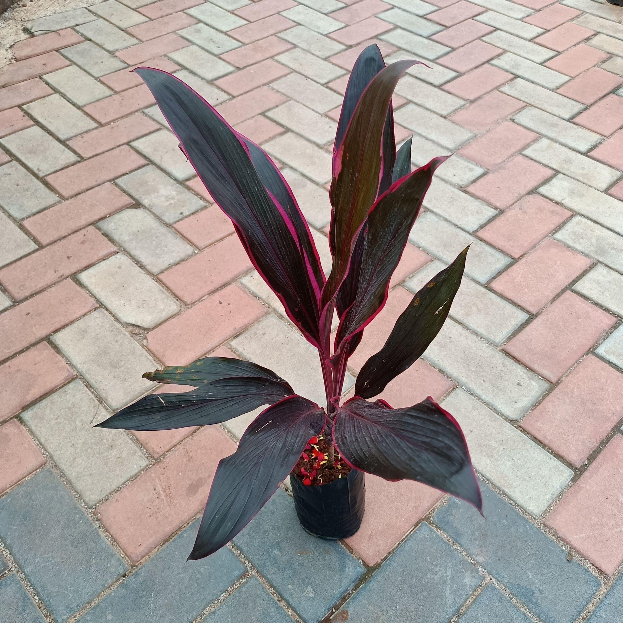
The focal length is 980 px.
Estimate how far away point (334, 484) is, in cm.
111.6
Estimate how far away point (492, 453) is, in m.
1.307
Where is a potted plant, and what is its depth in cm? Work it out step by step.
Location: (311, 307)
Opposite edges: (319, 535), (360, 57)
Size in the image = sqrt((360 - 319)**2 + (535 - 57)**2) = 480 px
Real size ~ 47.4 cm
Depth = focal length * real size / size in the image = 980 * 47.4 / 480 = 96.8 cm
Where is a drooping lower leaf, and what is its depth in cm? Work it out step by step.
Location: (198, 405)
Opposite edges: (99, 425), (290, 388)
Size in the image = sqrt((290 - 99)**2 + (425 - 388)**2) = 195 px
Real size ~ 19.8 cm
Depth = focal length * real size / size in the image = 980 * 19.8 / 195 = 99.5 cm
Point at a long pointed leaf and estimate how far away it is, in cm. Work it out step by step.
Location: (240, 196)
Opposite edges: (156, 69), (318, 340)
Size in the image = sqrt((318 - 156)**2 + (340 - 69)**2) = 316 px
Real size ~ 30.9 cm
Depth = focal length * real size / size in the image = 980 * 30.9 / 316 = 95.8 cm
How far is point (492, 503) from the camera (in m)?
1.256
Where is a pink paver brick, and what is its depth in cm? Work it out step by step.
Location: (165, 493)
Opposite edges: (116, 541), (226, 435)
Size in the image = sqrt((226 - 116)**2 + (541 - 435)**2) = 153 px
Real size ~ 19.7 cm
Depth = focal length * real size / size in the image = 980 * 19.7 / 153 = 126.2 cm
